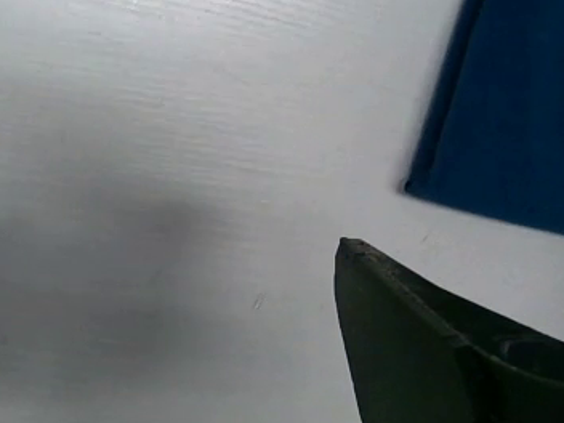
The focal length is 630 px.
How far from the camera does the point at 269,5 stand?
0.694ft

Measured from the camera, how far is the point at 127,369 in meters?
0.24

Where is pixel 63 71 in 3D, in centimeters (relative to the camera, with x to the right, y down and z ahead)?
(-7.2, -4.6, 19.8)

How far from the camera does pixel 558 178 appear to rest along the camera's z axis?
259 mm

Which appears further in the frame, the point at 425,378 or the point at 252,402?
the point at 252,402

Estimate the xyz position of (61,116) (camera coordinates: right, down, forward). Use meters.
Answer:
(-0.074, -0.032, 0.202)

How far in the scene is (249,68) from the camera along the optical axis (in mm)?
216

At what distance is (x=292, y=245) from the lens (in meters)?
0.24

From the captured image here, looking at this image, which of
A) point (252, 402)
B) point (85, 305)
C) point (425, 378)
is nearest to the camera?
point (425, 378)

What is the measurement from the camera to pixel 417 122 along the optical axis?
0.24 metres

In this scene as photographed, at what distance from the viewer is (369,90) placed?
0.759 ft

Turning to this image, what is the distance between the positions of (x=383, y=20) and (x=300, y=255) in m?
0.09

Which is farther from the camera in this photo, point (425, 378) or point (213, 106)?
point (213, 106)

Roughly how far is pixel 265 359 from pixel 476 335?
169 millimetres

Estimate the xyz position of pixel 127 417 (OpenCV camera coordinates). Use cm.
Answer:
(-6.0, 8.1, 24.3)

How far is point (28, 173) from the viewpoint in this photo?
8.04 inches

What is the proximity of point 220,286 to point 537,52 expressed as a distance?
143mm

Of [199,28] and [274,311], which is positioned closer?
[199,28]

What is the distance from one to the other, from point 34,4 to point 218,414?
170 mm

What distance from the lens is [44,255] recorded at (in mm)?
214

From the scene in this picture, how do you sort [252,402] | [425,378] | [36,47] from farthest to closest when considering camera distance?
[252,402] → [36,47] → [425,378]

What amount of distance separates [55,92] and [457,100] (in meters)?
0.14

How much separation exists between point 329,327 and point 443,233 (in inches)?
2.27
